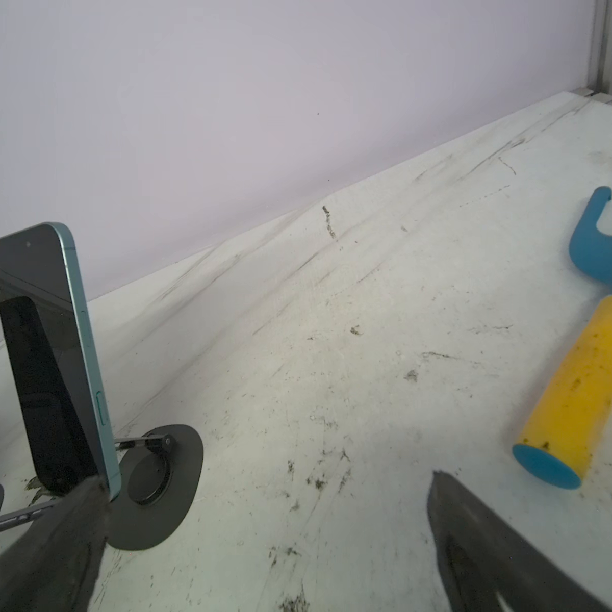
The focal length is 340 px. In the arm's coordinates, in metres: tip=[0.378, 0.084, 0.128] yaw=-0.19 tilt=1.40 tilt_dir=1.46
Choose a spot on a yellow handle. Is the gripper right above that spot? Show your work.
Yellow handle: pixel (555, 444)
Spot straight below the gripper: (367, 610)
Gap right in the picture ≈ 0.098 m
Gap up in the picture ≈ 0.038 m
Picture right, in the arm's axes = (cos(yaw), sin(yaw)) = (cos(-0.19), sin(-0.19)) = (0.982, -0.189)
Picture up, in the arm's axes = (-sin(yaw), cos(yaw)) = (0.189, 0.982)
Move = gap right * picture right + gap up * picture up = 0.098 * (0.982, -0.189) + 0.038 * (0.189, 0.982) = (0.103, 0.019) m
New position = tip + move = (0.378, 0.084) + (0.103, 0.019) = (0.481, 0.103) m
Distance to move = sqrt(0.103^2 + 0.019^2) = 0.105 m
Lined up (within 0.02 m)? 0.105 >= 0.02, so no
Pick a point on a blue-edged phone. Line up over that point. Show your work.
Blue-edged phone: pixel (35, 273)
Spot straight below the gripper: (367, 610)
Gap right in the picture ≈ -0.116 m
Gap up in the picture ≈ 0.111 m
Picture right, in the arm's axes = (cos(yaw), sin(yaw)) = (cos(-0.19), sin(-0.19)) = (0.982, -0.189)
Picture up, in the arm's axes = (-sin(yaw), cos(yaw)) = (0.189, 0.982)
Move = gap right * picture right + gap up * picture up = -0.116 * (0.982, -0.189) + 0.111 * (0.189, 0.982) = (-0.093, 0.131) m
New position = tip + move = (0.378, 0.084) + (-0.093, 0.131) = (0.285, 0.215) m
Distance to move = sqrt((-0.093)^2 + 0.131^2) = 0.161 m
Lined up to begin with (within 0.02 m)? 0.161 >= 0.02, so no
